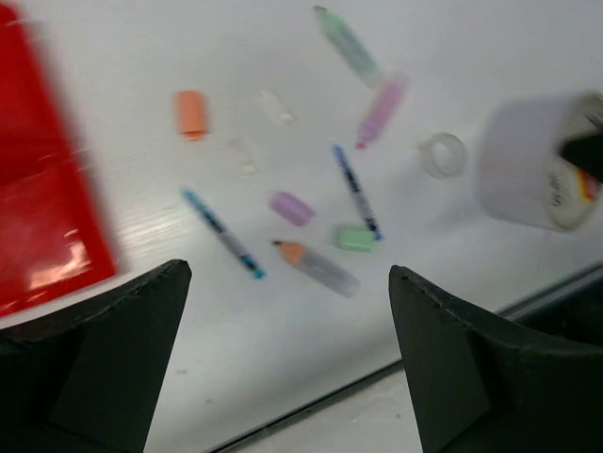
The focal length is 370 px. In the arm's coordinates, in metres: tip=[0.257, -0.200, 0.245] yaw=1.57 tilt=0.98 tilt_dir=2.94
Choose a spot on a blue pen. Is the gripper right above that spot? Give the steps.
Blue pen: at (231, 243)
Going straight down, the gripper lands at: (231, 261)
Offset right in the picture: about 0.000 m
Offset up in the picture: about 0.019 m
Picture right, in the arm's axes = (cos(yaw), sin(yaw)) = (cos(1.57), sin(1.57)) = (0.001, 1.000)
Picture up, in the arm's axes = (-sin(yaw), cos(yaw)) = (-1.000, 0.001)
Move = offset right * picture right + offset up * picture up = 0.000 * (0.001, 1.000) + 0.019 * (-1.000, 0.001) = (-0.019, 0.000) m
New position = tip + move = (0.257, -0.200) + (-0.019, 0.000) = (0.238, -0.200) m
Distance to move = sqrt((-0.019)^2 + 0.000^2) = 0.019 m
Lined up (within 0.02 m)? 0.019 < 0.02, so yes
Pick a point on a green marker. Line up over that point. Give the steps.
Green marker: at (334, 25)
Going straight down, the gripper lands at: (231, 261)
Offset right in the picture: about 0.104 m
Offset up in the picture: about 0.257 m
Picture right, in the arm's axes = (cos(yaw), sin(yaw)) = (cos(1.57), sin(1.57)) = (0.001, 1.000)
Picture up, in the arm's axes = (-sin(yaw), cos(yaw)) = (-1.000, 0.001)
Move = offset right * picture right + offset up * picture up = 0.104 * (0.001, 1.000) + 0.257 * (-1.000, 0.001) = (-0.257, 0.104) m
New position = tip + move = (0.257, -0.200) + (-0.257, 0.104) = (0.000, -0.096) m
Distance to move = sqrt((-0.257)^2 + 0.104^2) = 0.277 m
Lined up before moving (within 0.02 m)? 0.277 >= 0.02, so no
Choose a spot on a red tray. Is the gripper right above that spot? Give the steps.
Red tray: at (55, 254)
Going straight down, the gripper lands at: (231, 261)
Offset right in the picture: about -0.157 m
Offset up in the picture: about 0.006 m
Picture right, in the arm's axes = (cos(yaw), sin(yaw)) = (cos(1.57), sin(1.57)) = (0.001, 1.000)
Picture up, in the arm's axes = (-sin(yaw), cos(yaw)) = (-1.000, 0.001)
Move = offset right * picture right + offset up * picture up = -0.157 * (0.001, 1.000) + 0.006 * (-1.000, 0.001) = (-0.006, -0.157) m
New position = tip + move = (0.257, -0.200) + (-0.006, -0.157) = (0.251, -0.357) m
Distance to move = sqrt((-0.006)^2 + (-0.157)^2) = 0.157 m
Lined up (within 0.02 m)? 0.157 >= 0.02, so no
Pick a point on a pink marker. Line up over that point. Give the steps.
Pink marker: at (388, 98)
Going straight down, the gripper lands at: (231, 261)
Offset right in the picture: about 0.171 m
Offset up in the picture: about 0.184 m
Picture right, in the arm's axes = (cos(yaw), sin(yaw)) = (cos(1.57), sin(1.57)) = (0.001, 1.000)
Picture up, in the arm's axes = (-sin(yaw), cos(yaw)) = (-1.000, 0.001)
Move = offset right * picture right + offset up * picture up = 0.171 * (0.001, 1.000) + 0.184 * (-1.000, 0.001) = (-0.184, 0.171) m
New position = tip + move = (0.257, -0.200) + (-0.184, 0.171) = (0.073, -0.029) m
Distance to move = sqrt((-0.184)^2 + 0.171^2) = 0.251 m
Lined up before moving (within 0.02 m)? 0.251 >= 0.02, so no
